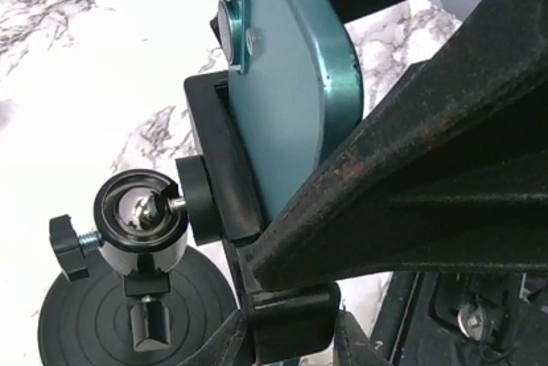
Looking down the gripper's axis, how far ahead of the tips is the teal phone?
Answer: 0.6 centimeters
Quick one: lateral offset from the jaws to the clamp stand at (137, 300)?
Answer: 5.2 centimeters left
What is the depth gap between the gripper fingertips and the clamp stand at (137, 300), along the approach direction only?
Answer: 1.6 centimeters
